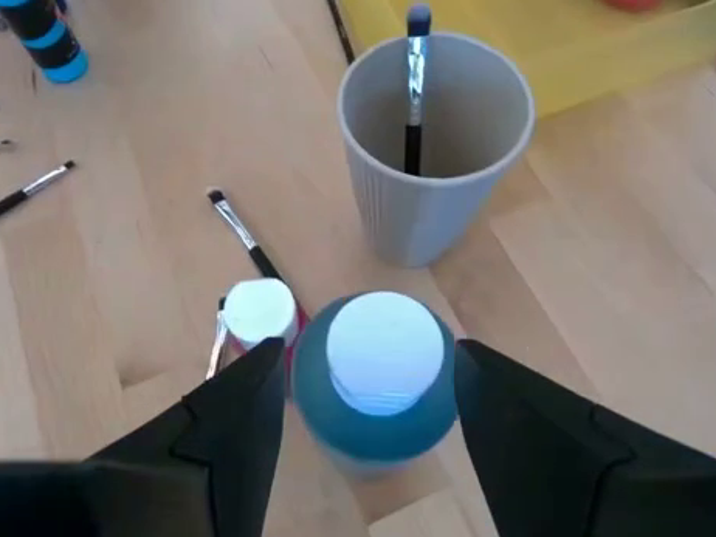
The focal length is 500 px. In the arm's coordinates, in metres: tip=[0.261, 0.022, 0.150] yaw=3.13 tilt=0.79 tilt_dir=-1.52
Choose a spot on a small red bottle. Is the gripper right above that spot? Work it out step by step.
Small red bottle: pixel (259, 310)
Spot straight below the gripper: (375, 369)
Error right in the image ≈ -0.040 m
Error up in the image ≈ 0.037 m
Image right, in the arm's axes = (cos(yaw), sin(yaw)) = (cos(3.13), sin(3.13)) = (-1.000, 0.012)
Image up, in the arm's axes = (-sin(yaw), cos(yaw)) = (-0.012, -1.000)
Move = error right × image right + error up × image up = -0.040 × (-1.000, 0.012) + 0.037 × (-0.012, -1.000) = (0.040, -0.037) m
Target = tip + move = (0.261, 0.022) + (0.040, -0.037) = (0.301, -0.015) m
Length of the move = √(0.040² + (-0.037)²) = 0.054 m
Lined up (within 0.02 m)? 0.054 ≥ 0.02, so no
